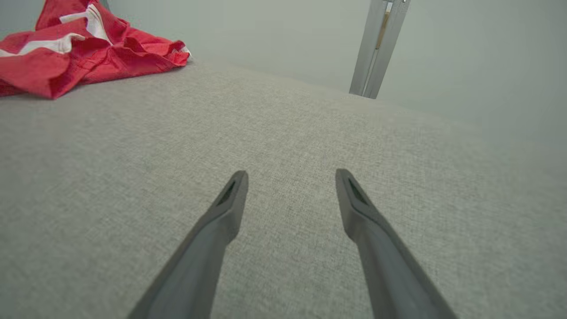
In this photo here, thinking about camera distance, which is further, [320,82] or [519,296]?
[320,82]

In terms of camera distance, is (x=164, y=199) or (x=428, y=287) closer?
(x=428, y=287)

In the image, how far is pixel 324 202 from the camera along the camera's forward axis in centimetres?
14.5

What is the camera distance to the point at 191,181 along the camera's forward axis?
0.153m

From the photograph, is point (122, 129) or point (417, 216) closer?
point (417, 216)

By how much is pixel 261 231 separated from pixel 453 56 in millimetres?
572

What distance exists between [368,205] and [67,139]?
245 mm

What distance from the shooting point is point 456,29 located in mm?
436

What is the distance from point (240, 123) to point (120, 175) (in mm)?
105

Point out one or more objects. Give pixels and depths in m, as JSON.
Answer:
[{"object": "garment", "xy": [66, 53], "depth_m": 0.259}, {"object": "grey metal post", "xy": [376, 48], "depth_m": 0.522}]

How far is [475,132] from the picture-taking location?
0.790 ft

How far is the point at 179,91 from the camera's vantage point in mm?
261

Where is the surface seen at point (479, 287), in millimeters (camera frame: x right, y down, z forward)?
(103, 68, 110)

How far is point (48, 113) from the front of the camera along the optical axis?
0.217 meters

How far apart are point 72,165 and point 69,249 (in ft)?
0.250

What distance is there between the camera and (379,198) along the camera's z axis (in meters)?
0.150

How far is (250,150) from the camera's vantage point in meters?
0.182

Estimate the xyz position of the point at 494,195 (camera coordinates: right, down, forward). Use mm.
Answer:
(160, 28, 161)
